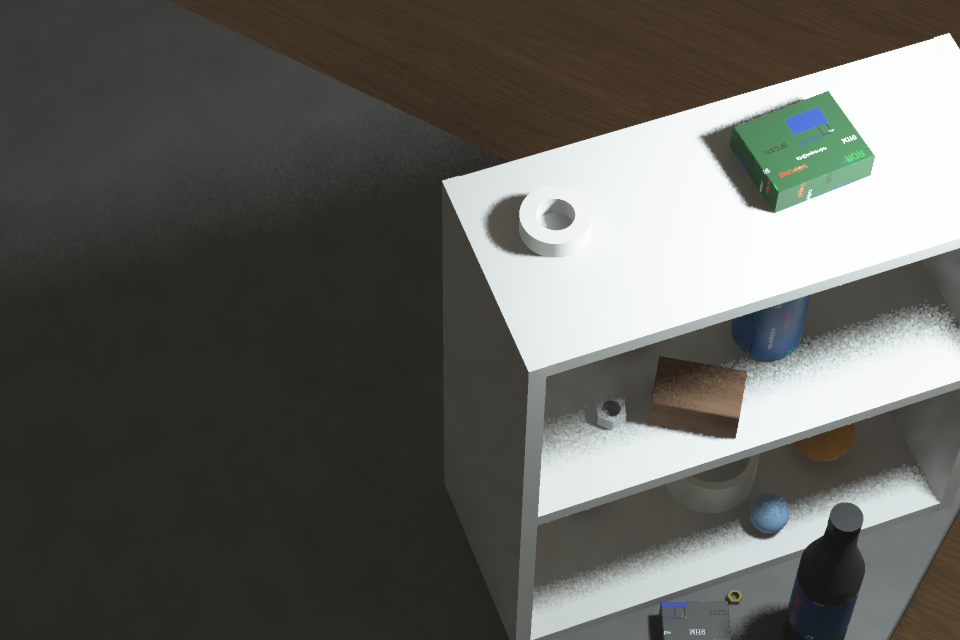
### Tell me the distance between the camera and the box seen at (801,151). I need it in m. Answer in JSON.
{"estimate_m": 1.93}

### How far does the camera sit from the block seen at (697,397)? I need it in m. Answer in JSON.
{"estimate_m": 2.07}

### Measure the straight-line distance from the box seen at (801,151) to point (459,625). I need it in m. Answer in JSON.
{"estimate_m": 0.63}

### How far off is point (459,625) from whoever took this picture? I need it in m. Answer in JSON.
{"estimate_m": 2.28}

### Measure how far the block seen at (697,397) and the ball seen at (769,512) are from each other. I need it in m. Answer in JSON.
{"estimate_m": 0.26}

